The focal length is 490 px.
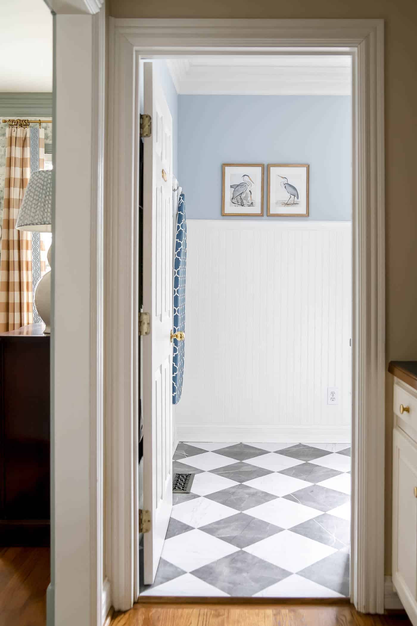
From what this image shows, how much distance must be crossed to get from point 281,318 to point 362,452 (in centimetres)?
201

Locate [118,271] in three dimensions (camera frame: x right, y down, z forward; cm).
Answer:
(-33, -15, 180)

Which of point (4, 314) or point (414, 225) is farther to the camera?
point (4, 314)

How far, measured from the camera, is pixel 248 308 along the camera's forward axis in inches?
148

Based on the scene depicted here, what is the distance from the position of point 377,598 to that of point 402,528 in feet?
1.12

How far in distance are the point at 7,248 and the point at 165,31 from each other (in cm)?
268

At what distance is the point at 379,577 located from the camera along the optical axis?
1803 mm

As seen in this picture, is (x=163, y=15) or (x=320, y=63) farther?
(x=320, y=63)

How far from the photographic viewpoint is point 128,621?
1.74 meters

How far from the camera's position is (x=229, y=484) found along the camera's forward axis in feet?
9.73

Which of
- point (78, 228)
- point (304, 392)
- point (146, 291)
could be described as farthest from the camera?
point (304, 392)

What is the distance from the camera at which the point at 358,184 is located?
181 centimetres

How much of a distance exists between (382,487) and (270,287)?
2123 mm

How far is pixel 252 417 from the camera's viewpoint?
3.78m

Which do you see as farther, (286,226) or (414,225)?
(286,226)

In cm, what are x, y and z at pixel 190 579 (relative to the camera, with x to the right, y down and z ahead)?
(-7, 108, 200)

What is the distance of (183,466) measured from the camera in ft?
10.7

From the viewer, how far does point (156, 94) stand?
2.05m

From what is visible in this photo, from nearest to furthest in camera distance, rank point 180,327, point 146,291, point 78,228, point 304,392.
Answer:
point 78,228
point 146,291
point 180,327
point 304,392

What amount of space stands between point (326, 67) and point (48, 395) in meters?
2.97

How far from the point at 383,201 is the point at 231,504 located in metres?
1.79

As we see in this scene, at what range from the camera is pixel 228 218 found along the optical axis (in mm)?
3729

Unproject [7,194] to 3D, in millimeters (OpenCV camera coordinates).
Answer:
(-1626, -957, 3992)
